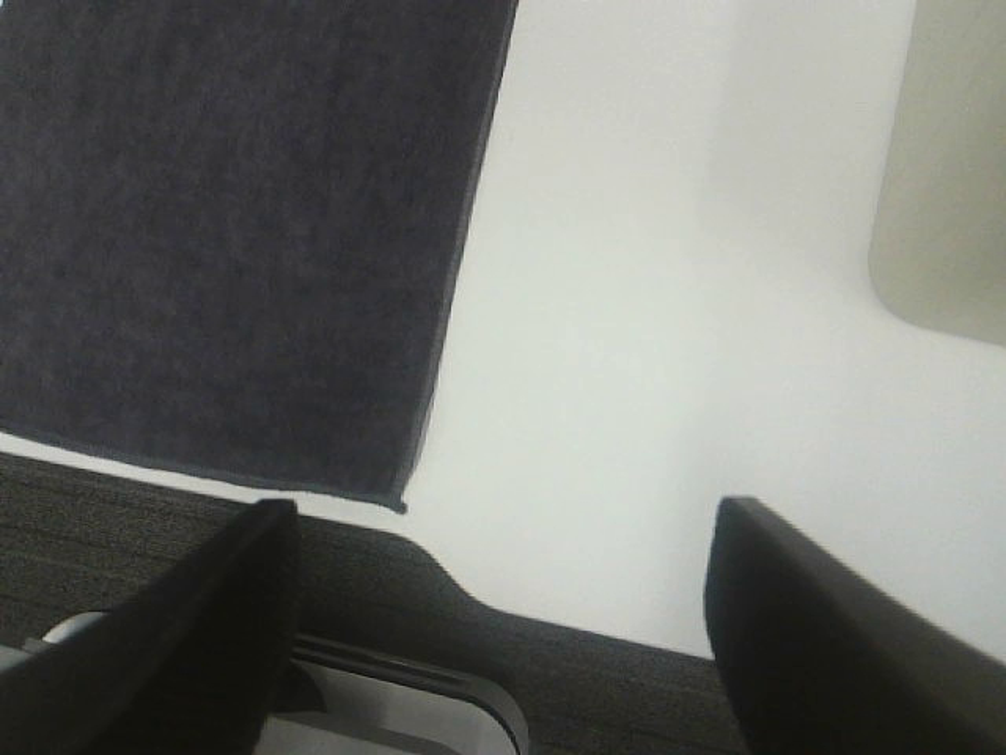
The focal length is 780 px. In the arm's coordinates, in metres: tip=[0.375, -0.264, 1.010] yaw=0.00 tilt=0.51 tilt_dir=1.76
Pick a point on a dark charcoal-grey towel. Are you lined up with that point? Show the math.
Dark charcoal-grey towel: at (239, 176)
Where the gripper would land: (547, 486)
Gap right in the picture ≈ -0.172 m
Gap up in the picture ≈ 0.170 m
Picture right, in the arm's axes = (cos(yaw), sin(yaw)) = (cos(0.00), sin(0.00)) = (1.000, 0.000)
Picture up, in the arm's axes = (-sin(yaw), cos(yaw)) = (0.000, 1.000)
Move = gap right * picture right + gap up * picture up = -0.172 * (1.000, 0.000) + 0.170 * (0.000, 1.000) = (-0.172, 0.170) m
New position = tip + move = (0.375, -0.264) + (-0.172, 0.170) = (0.203, -0.094) m
Distance to move = sqrt((-0.172)^2 + 0.170^2) = 0.242 m
Lined up (within 0.02 m)? 0.242 >= 0.02, so no
